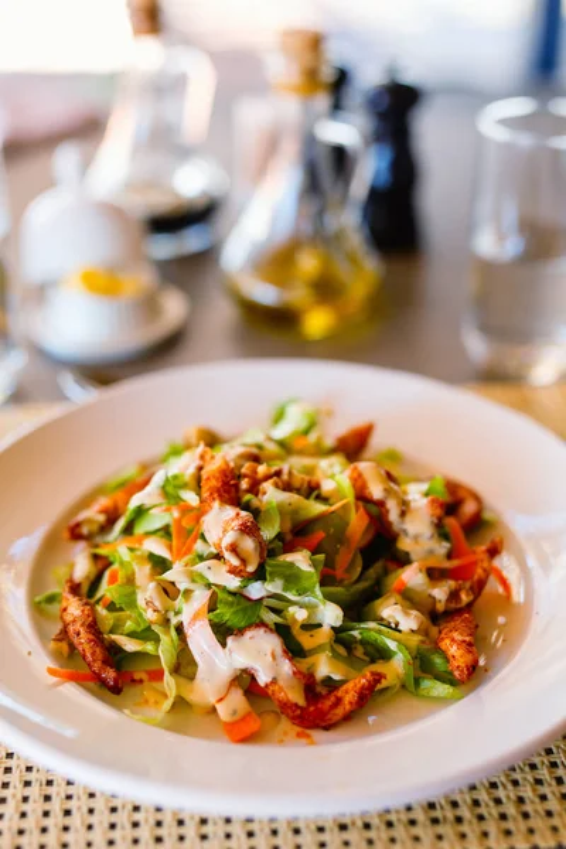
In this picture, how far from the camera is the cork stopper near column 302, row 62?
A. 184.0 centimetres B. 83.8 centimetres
B. 83.8 centimetres

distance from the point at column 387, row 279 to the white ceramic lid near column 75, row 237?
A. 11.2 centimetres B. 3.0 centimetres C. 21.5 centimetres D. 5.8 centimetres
C. 21.5 centimetres

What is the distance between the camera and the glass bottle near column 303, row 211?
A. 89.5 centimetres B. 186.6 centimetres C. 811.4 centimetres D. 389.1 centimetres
A. 89.5 centimetres

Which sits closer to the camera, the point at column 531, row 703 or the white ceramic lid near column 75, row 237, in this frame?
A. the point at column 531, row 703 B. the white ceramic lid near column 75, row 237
A. the point at column 531, row 703

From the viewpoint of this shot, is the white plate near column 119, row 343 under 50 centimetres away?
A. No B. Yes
A. No

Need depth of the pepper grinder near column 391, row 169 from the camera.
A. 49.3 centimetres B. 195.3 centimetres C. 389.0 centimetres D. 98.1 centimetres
D. 98.1 centimetres

